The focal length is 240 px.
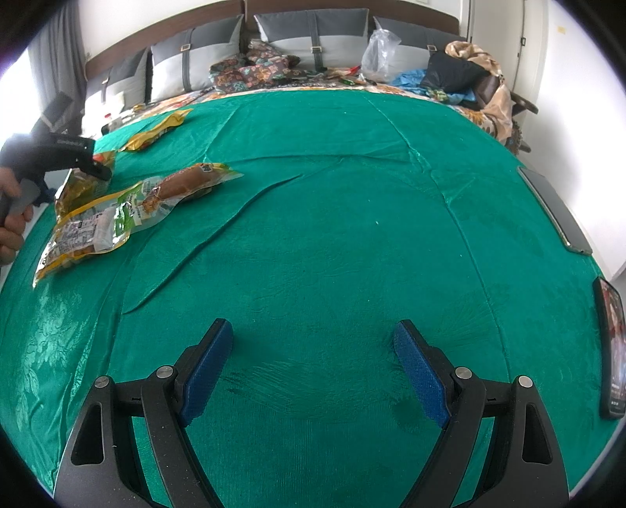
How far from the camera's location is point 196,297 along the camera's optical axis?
0.127 m

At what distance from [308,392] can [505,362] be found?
0.113 metres

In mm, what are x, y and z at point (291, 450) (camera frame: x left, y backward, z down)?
(8, -79, 83)

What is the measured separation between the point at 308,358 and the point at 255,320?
34 millimetres

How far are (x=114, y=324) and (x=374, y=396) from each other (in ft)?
0.512

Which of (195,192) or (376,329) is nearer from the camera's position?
(376,329)

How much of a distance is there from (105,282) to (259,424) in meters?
0.149

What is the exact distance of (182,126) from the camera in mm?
329

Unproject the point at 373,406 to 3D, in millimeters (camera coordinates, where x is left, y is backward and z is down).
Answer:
(-28, -91, 67)

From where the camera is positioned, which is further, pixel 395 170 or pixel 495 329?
pixel 395 170

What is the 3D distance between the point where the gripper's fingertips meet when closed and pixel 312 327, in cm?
1.2

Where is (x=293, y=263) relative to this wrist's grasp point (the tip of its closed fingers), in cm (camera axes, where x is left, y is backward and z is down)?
(1.1, -1.3, -3.4)

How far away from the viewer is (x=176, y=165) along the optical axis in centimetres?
23.2

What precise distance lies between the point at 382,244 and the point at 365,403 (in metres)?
0.097

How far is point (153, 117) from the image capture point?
0.424 metres

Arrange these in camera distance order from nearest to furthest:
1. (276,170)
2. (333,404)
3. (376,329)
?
1. (333,404)
2. (376,329)
3. (276,170)

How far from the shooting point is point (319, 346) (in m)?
0.111

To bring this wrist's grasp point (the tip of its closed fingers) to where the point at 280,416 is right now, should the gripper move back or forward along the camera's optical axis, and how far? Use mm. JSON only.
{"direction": "back", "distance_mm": 40}

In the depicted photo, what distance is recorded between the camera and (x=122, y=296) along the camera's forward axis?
125 millimetres

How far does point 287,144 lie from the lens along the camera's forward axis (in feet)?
0.794

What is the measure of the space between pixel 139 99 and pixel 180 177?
141.7 cm

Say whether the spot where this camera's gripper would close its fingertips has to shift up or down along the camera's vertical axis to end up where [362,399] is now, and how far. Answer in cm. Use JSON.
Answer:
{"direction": "down", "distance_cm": 2.7}

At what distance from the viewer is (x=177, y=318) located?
11.8 centimetres

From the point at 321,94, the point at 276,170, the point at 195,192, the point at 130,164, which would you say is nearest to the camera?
the point at 195,192

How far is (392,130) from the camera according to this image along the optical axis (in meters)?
0.277

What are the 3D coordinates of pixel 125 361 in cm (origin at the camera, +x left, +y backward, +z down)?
(10.6, -9.9, 6.0)

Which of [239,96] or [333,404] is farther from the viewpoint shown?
[239,96]
